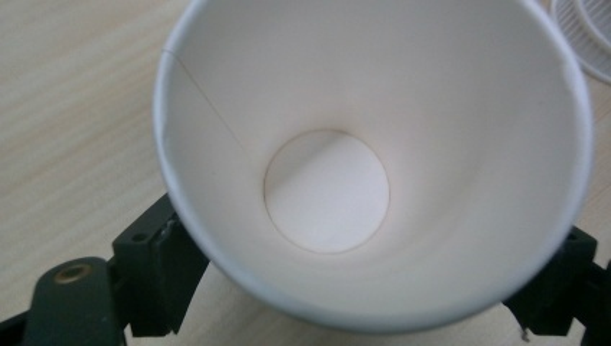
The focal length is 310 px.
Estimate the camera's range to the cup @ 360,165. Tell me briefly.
Roughly 0.147m.
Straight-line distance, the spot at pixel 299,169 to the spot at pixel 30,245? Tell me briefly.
Around 0.118m, point to point.
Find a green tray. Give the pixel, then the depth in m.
There isn't a green tray in this view.
